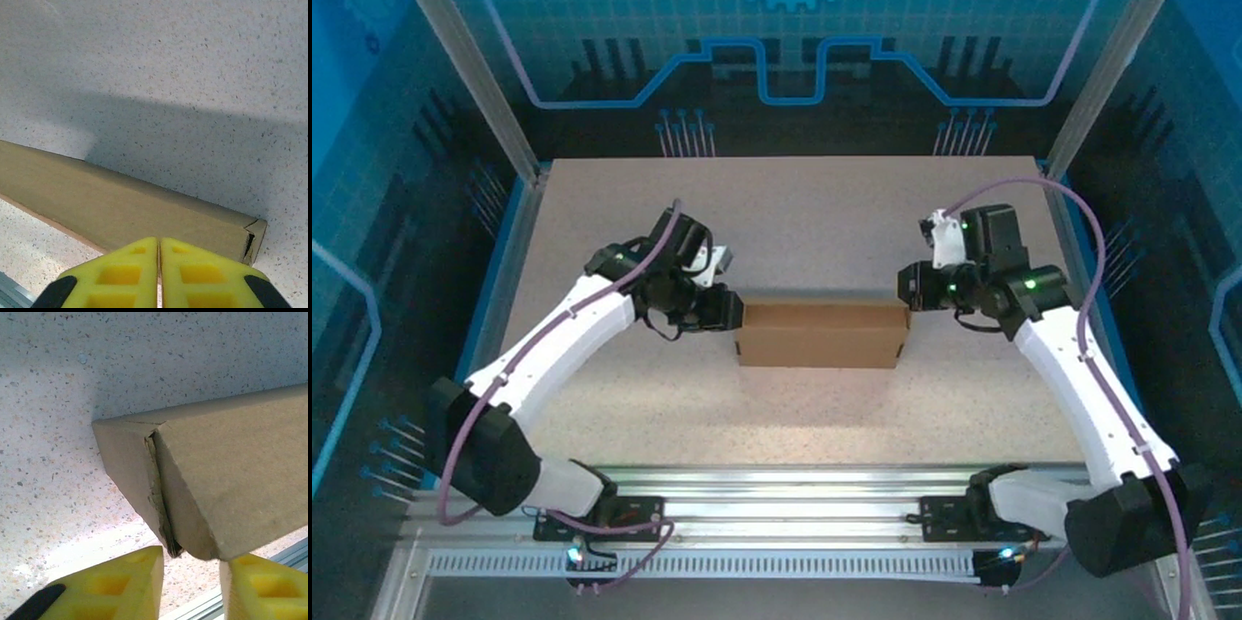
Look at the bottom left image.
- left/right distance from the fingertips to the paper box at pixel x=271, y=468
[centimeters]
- About 2.7 centimeters right, I think.
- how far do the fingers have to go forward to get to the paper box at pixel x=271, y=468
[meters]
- 0.009 meters from the fingertips.
